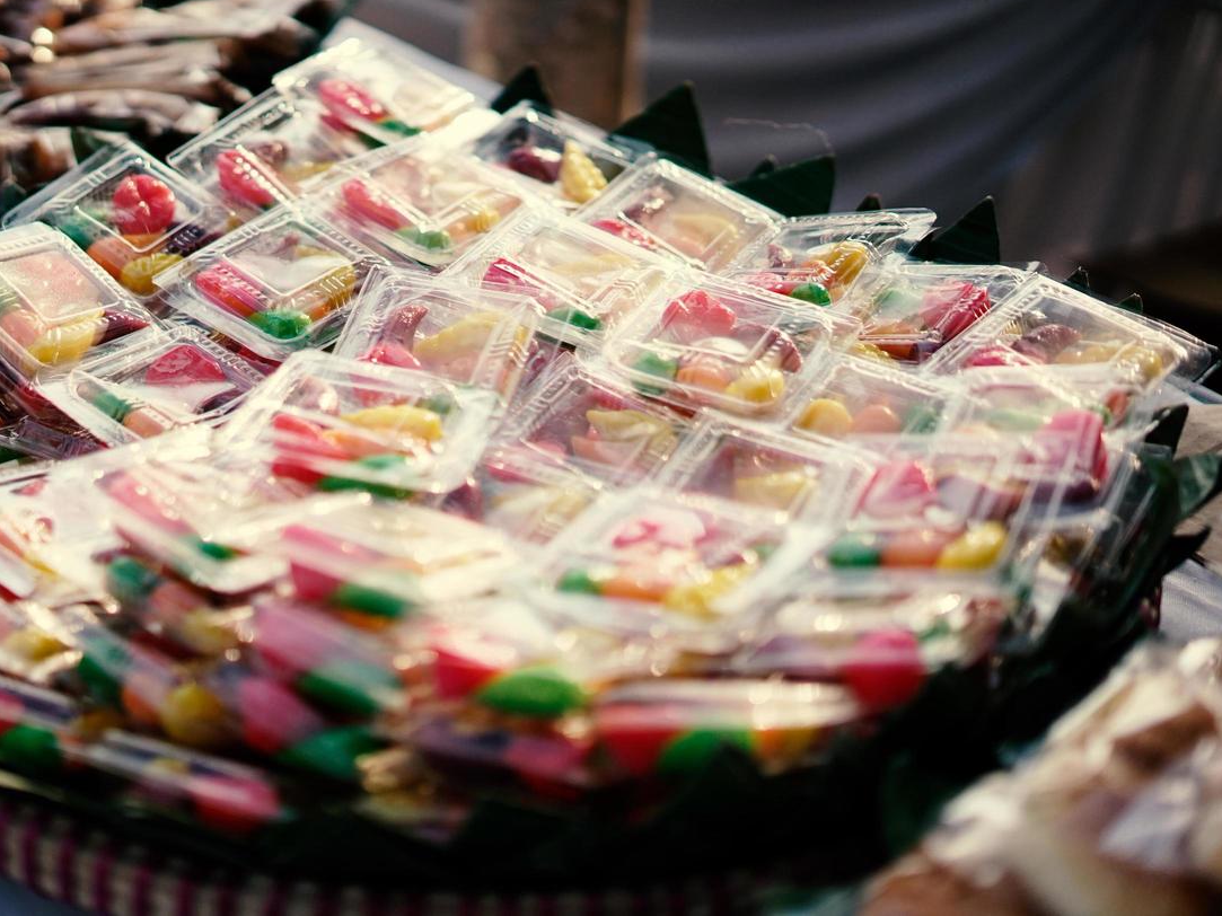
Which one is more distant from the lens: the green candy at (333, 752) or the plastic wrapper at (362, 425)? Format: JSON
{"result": "plastic wrapper"}
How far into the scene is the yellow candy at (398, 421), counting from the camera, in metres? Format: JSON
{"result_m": 0.710}
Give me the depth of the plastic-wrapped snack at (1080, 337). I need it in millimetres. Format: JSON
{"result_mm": 778}
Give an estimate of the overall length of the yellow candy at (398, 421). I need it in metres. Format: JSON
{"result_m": 0.033}
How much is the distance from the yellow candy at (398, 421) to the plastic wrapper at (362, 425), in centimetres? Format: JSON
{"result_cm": 1.3}
